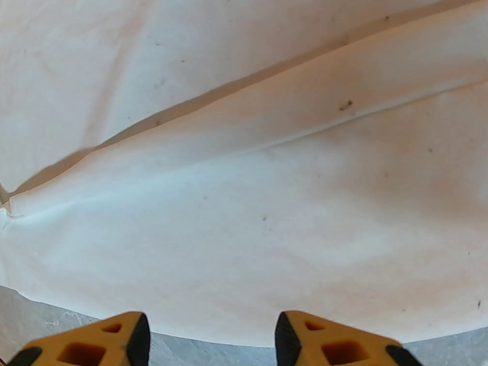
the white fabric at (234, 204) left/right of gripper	right
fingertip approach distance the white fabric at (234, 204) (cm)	6.9
